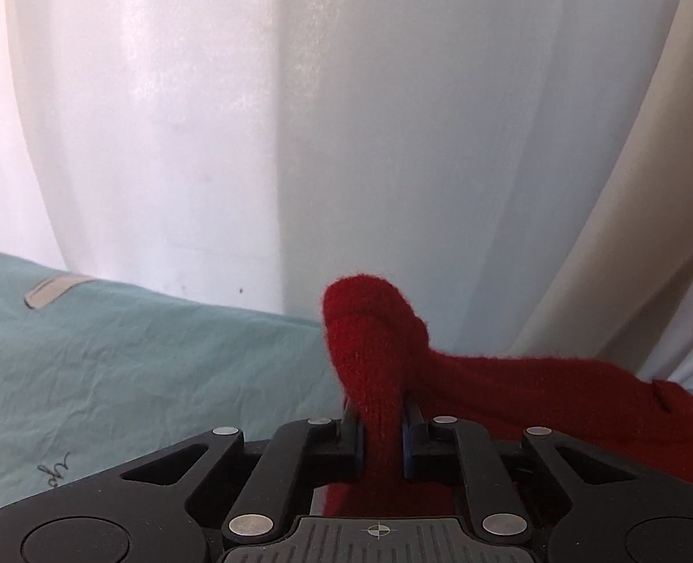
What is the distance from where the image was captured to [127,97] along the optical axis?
215 millimetres

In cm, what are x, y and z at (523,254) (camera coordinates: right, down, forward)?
(10.6, -1.7, 24.8)

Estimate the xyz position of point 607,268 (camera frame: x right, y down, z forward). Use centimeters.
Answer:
(14.2, -0.9, 21.0)

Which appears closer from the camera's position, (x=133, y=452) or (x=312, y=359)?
(x=133, y=452)

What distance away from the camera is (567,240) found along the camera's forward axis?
236mm

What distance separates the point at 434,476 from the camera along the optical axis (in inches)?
3.69

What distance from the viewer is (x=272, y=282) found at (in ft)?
0.951

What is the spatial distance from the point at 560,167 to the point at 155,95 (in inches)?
8.89

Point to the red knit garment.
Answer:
[635, 423]

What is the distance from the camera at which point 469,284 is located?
0.870 ft

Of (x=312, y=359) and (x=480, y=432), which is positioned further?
(x=312, y=359)

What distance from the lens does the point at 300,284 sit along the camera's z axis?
0.285 meters

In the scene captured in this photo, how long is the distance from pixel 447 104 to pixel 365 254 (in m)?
0.102

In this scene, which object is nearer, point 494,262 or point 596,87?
point 596,87

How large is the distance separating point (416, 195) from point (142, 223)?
0.183m

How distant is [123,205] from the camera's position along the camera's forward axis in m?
0.269

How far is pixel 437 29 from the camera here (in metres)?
0.174

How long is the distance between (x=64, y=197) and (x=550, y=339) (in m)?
0.351
